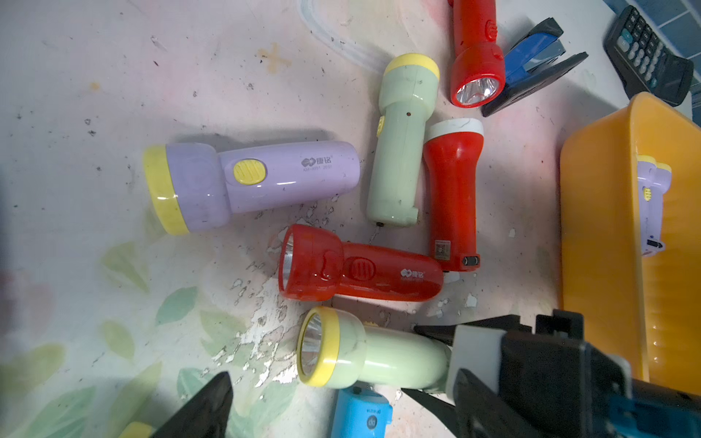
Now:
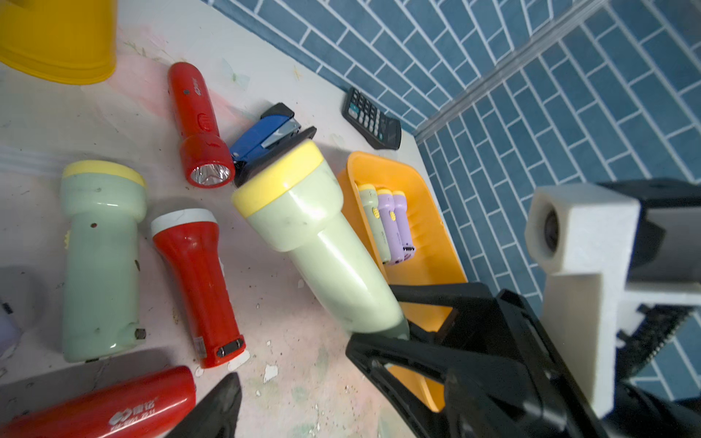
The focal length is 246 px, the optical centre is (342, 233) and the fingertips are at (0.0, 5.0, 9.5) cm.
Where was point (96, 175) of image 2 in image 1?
[421, 68]
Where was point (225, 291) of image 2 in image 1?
[474, 209]
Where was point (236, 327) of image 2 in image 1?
[474, 245]
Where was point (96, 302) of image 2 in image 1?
[400, 179]
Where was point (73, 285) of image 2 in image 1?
[384, 161]
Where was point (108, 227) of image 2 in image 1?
[415, 119]
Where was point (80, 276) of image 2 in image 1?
[390, 155]
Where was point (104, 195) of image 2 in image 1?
[422, 88]
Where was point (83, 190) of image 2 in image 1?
[410, 80]
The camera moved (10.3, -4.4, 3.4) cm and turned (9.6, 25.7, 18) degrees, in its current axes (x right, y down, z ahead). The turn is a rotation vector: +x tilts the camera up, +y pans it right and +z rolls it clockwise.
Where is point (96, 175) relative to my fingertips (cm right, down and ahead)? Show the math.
Match in image 1: (421, 68)
Lens distortion: small
With the camera's turn undone = (421, 68) rotated by (-9.6, -25.7, -18) degrees = (264, 124)
Shift in x = 264 - 96 = 168 px
Pixels from centre = 264 - 342 = -78 px
Depth = (focal length × move right - pixels from centre × move ahead) / shift = (246 × 10.3 - (-78) × 3.4) / 168 = (2533.8 - (-265.2)) / 168 = 2799 / 168 = 16.7 cm
Right of the camera = (x - centre x) × depth / focal length = (96 - 342) × 16.7 / 246 = -16.7 cm
Down from the camera = (y - centre y) × depth / focal length = (175 - 233) × 16.7 / 246 = -3.9 cm
Offset = (right, down, depth) - fingertips = (-16.7, -3.9, 16.7) - (0.0, 5.0, 9.5) = (-16.7, -8.9, 7.2) cm
If I closed now, would that point be between the fingertips? no
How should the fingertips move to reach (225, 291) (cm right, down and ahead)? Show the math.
Match in image 1: (474, 209)
Lens distortion: small
With the camera's turn undone = (474, 209) rotated by (-9.6, -25.7, -18) degrees = (348, 232)
Shift in x = 348 - 225 = 123 px
Pixels from centre = 348 - 342 = 6 px
Depth = (focal length × move right - pixels from centre × move ahead) / shift = (246 × 10.3 - 6 × 3.4) / 123 = (2533.8 - 20.4) / 123 = 2513.4 / 123 = 20.4 cm
Right of the camera ≈ -9.7 cm
Down from the camera ≈ 4.5 cm
Offset = (right, down, depth) - fingertips = (-9.7, 4.5, 20.4) - (0.0, 5.0, 9.5) = (-9.7, -0.5, 10.9) cm
If I closed now, would that point be between the fingertips? no
